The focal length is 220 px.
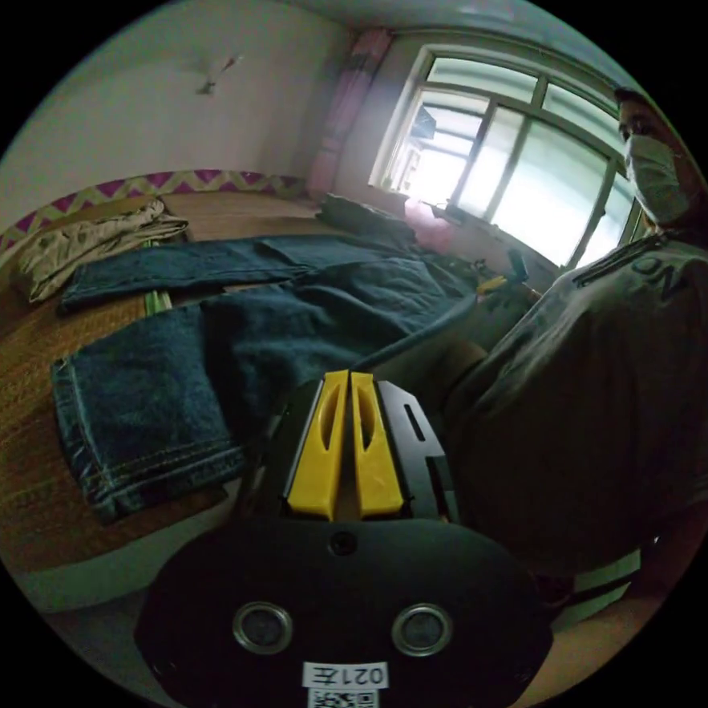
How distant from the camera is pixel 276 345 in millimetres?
254

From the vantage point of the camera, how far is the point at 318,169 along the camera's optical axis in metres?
1.670

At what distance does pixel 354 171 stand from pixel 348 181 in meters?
0.104

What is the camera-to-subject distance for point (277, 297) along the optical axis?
0.325m

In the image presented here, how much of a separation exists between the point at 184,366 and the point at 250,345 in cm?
7.7

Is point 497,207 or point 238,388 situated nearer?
point 238,388

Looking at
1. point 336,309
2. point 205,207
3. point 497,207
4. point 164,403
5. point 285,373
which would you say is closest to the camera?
point 164,403

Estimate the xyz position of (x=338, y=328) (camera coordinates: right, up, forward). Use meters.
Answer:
(-0.021, 0.036, 0.317)

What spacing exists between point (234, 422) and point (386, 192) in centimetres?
204.1

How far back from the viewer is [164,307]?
24.0 cm

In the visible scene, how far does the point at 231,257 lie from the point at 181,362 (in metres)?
0.296

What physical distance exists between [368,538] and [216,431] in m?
0.167

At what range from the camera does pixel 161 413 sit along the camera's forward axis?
0.143 m

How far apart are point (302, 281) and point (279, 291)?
58mm

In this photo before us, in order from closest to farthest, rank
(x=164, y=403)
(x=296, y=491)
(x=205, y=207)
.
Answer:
(x=296, y=491) < (x=164, y=403) < (x=205, y=207)

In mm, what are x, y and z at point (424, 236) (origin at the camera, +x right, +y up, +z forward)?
(432, 726, 1266)

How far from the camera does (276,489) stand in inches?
2.39

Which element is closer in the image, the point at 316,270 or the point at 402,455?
the point at 402,455

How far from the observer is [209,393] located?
0.603 ft

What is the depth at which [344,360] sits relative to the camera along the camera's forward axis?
267mm

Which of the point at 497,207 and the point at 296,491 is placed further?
the point at 497,207

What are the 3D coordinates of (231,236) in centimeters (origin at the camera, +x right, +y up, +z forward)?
(-32.6, 32.1, 51.4)

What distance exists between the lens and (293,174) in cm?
175.2
